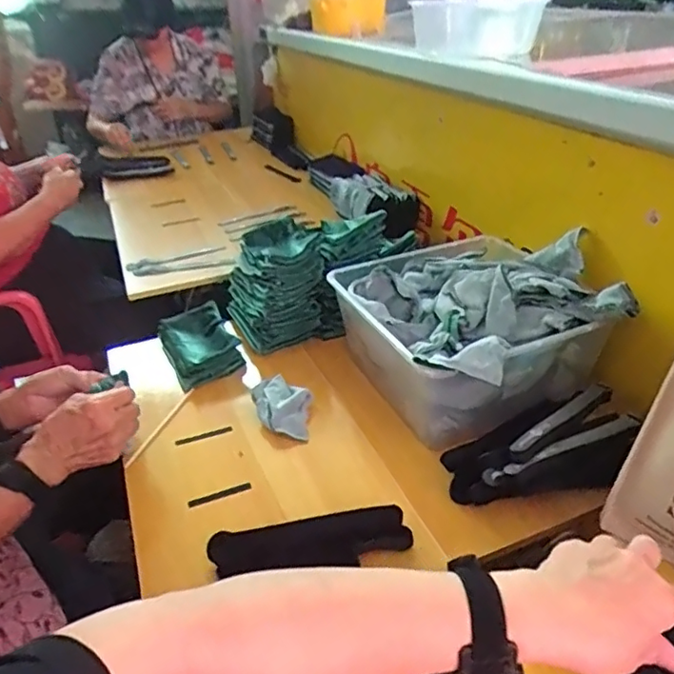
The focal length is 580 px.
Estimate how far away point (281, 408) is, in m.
0.776
